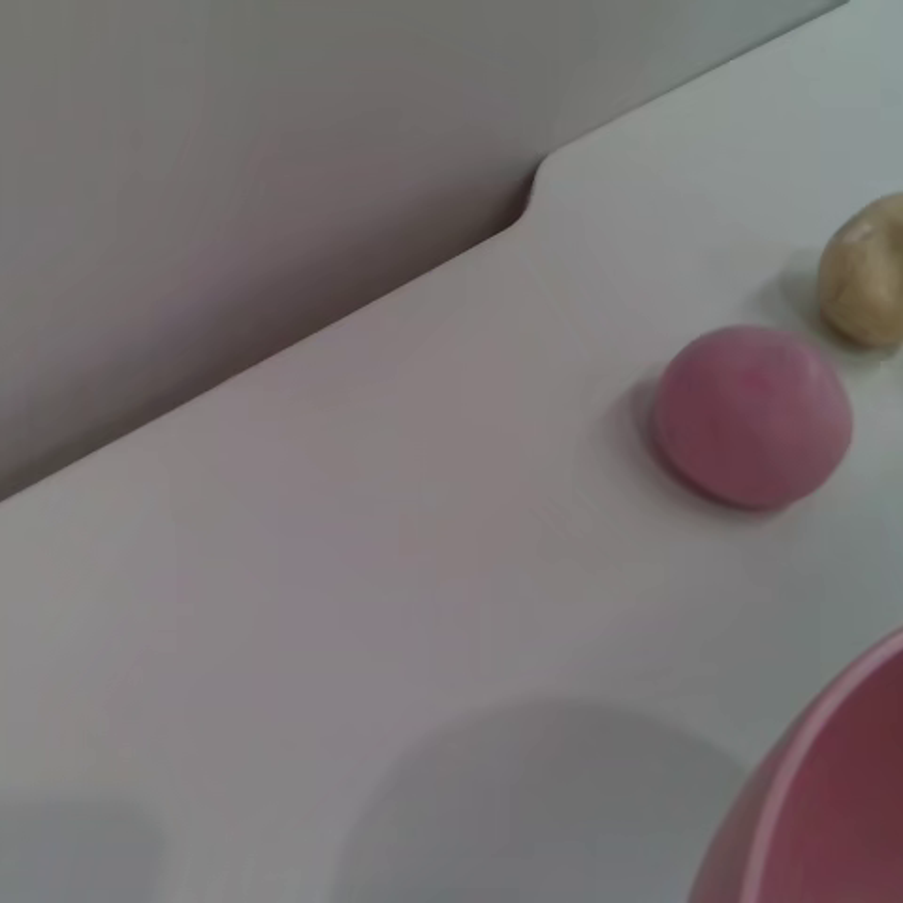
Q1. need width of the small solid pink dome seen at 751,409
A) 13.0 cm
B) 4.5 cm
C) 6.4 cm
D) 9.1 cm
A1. C) 6.4 cm

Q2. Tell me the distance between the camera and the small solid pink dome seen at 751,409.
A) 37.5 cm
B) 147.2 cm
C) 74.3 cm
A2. A) 37.5 cm

